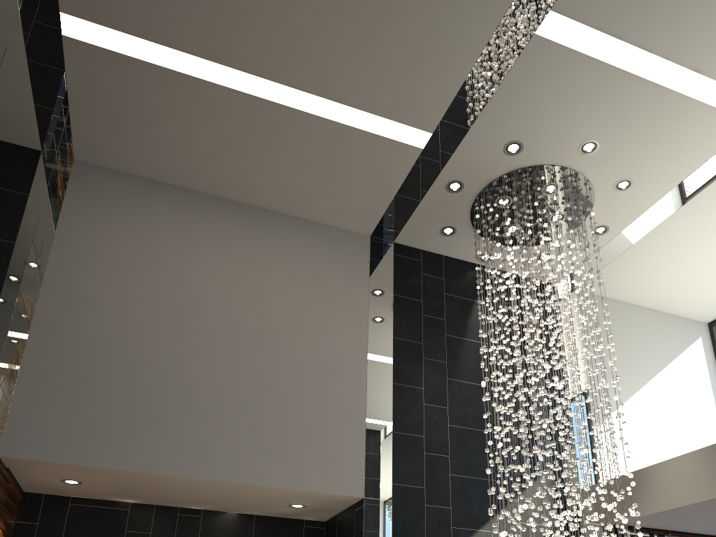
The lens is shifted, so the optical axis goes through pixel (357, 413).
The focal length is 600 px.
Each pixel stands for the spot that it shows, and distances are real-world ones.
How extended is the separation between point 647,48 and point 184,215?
14.7 ft

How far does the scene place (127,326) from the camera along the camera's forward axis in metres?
5.69

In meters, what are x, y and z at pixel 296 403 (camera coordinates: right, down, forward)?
(-0.61, -0.10, 6.02)

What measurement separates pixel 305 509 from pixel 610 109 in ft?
15.8

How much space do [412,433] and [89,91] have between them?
4376mm

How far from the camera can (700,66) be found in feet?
16.3

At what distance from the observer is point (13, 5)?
15.2ft

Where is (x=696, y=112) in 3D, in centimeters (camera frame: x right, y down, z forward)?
(302, -268, 537)

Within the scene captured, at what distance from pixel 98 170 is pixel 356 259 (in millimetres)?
2820

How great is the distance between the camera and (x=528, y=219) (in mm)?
6356

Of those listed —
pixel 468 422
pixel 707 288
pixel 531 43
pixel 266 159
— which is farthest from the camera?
pixel 707 288

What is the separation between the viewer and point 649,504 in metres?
6.29

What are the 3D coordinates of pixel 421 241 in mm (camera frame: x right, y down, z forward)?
(759, -2039, 7157)

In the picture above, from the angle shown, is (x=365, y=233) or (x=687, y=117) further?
(x=365, y=233)

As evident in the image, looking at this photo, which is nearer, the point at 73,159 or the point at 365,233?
the point at 73,159

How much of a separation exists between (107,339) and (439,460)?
3484mm

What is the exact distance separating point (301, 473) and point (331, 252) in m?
2.61

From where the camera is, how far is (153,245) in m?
6.07

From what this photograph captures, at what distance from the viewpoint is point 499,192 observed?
6359 millimetres

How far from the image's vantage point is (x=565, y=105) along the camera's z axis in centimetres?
534

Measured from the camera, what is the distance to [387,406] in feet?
20.9

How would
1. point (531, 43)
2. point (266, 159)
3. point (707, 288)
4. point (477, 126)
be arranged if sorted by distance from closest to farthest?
point (531, 43) → point (477, 126) → point (266, 159) → point (707, 288)

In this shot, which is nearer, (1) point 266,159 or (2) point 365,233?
(1) point 266,159
